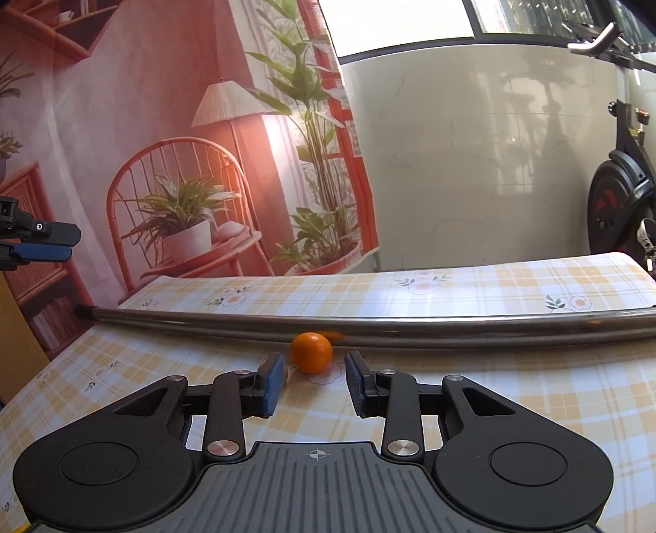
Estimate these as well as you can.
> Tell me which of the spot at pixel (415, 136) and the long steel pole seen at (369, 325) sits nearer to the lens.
Looking at the spot at pixel (415, 136) and the long steel pole seen at (369, 325), what sits nearer the lens is the long steel pole seen at (369, 325).
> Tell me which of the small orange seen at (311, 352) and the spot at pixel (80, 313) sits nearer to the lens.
Looking at the small orange seen at (311, 352) and the spot at pixel (80, 313), what sits nearer the lens is the small orange seen at (311, 352).
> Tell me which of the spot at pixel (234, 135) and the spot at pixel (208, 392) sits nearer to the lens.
Looking at the spot at pixel (234, 135) and the spot at pixel (208, 392), what sits nearer the lens is the spot at pixel (208, 392).
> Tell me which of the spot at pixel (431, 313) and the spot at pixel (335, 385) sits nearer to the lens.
Looking at the spot at pixel (431, 313) and the spot at pixel (335, 385), what sits nearer the lens is the spot at pixel (335, 385).
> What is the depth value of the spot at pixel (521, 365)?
From the look of it, the spot at pixel (521, 365) is 7.8 in from the camera.
